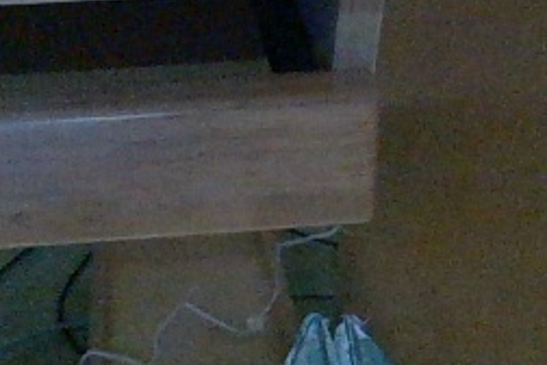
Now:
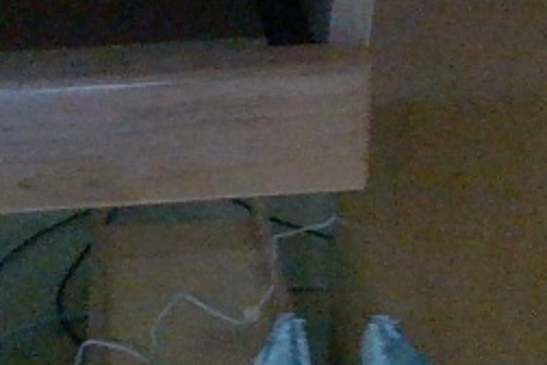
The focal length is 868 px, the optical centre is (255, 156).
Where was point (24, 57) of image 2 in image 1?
[14, 87]
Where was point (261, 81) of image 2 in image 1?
[262, 112]
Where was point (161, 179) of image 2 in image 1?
[158, 213]
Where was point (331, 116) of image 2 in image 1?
[335, 147]
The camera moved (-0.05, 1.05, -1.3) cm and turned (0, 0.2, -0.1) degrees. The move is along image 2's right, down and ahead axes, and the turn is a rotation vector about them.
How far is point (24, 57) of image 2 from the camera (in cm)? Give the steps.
In image 1: (14, 87)
Lens distortion: small
With the camera's turn undone = (14, 87) rotated by (0, -0.2, 0.1) degrees = (11, 87)
Disparity in y = 87 - 57 = 30 px
Pixels from centre = 87 - 156 = -69 px
Depth = (focal length * move down - pixels from centre * move ahead) / disparity = (868 * 1.05 - (-69) * (-1.3)) / 30 = (911.4 - 89.7) / 30 = 821.7 / 30 = 27.4 cm
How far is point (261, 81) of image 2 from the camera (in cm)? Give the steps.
In image 1: (262, 112)
Lens distortion: small
With the camera's turn undone = (262, 112) rotated by (0, -0.2, 0.1) degrees = (259, 112)
Disparity in y = 112 - 81 = 31 px
Pixels from centre = 112 - 156 = -44 px
Depth = (focal length * move down - pixels from centre * move ahead) / disparity = (868 * 1.05 - (-44) * (-1.3)) / 31 = (911.4 - 57.2) / 31 = 854.2 / 31 = 27.6 cm
